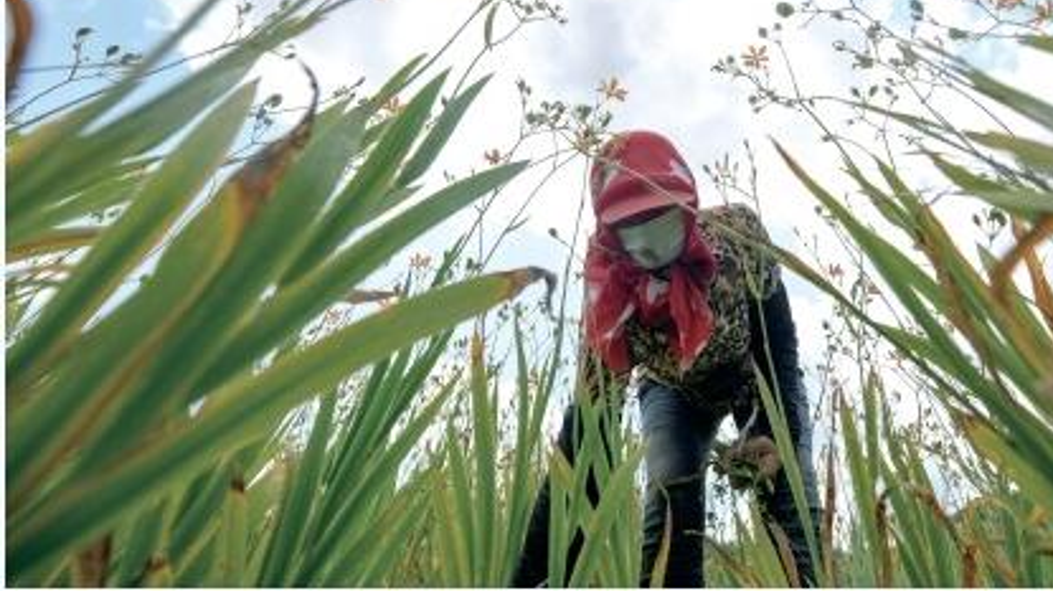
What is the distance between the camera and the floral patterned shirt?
The floral patterned shirt is at a depth of 347 centimeters.
